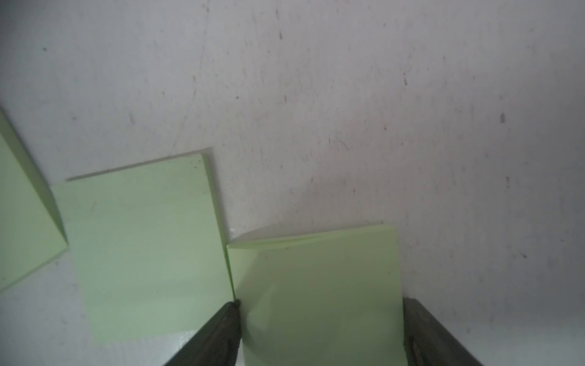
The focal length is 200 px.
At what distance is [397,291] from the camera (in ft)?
0.278

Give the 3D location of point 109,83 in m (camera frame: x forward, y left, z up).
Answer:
(0.094, 0.088, 0.045)

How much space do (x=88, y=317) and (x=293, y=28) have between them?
0.530 feet

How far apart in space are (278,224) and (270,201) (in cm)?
1.1

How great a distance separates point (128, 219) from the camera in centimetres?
9.6

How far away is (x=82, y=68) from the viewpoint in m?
0.094

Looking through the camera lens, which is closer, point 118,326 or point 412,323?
point 412,323

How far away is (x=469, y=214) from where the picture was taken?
9.1 cm

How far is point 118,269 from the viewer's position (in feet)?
0.322

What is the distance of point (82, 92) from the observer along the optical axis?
0.095 metres

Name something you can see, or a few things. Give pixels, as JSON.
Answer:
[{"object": "green sticky note", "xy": [317, 269]}]

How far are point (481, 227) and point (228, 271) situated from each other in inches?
4.59

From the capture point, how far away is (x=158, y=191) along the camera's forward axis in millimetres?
96

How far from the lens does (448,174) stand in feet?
0.297

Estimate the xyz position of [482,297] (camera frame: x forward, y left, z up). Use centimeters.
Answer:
(9.3, -8.3, -4.6)
